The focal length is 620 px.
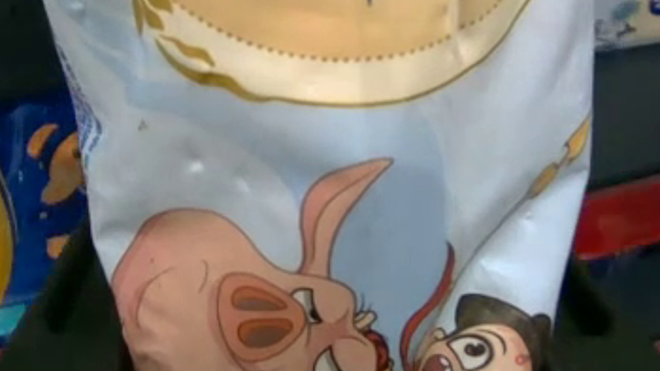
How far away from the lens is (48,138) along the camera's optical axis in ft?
1.150

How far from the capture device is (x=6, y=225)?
12.52 inches

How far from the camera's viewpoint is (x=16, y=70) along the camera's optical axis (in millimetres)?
465

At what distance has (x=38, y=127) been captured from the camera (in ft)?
1.170

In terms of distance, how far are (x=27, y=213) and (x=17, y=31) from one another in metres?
0.243

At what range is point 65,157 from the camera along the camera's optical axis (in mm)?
342

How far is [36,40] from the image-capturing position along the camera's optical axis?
48.3 cm

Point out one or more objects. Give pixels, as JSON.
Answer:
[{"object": "tissue pack", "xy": [315, 68]}]

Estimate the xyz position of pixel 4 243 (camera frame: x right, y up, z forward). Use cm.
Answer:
(-17.2, -3.1, 31.1)

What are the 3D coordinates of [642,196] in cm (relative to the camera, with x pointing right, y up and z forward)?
(17.9, -0.6, 38.4)

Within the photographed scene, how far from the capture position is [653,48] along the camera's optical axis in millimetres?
439

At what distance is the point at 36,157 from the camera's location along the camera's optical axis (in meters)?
0.343
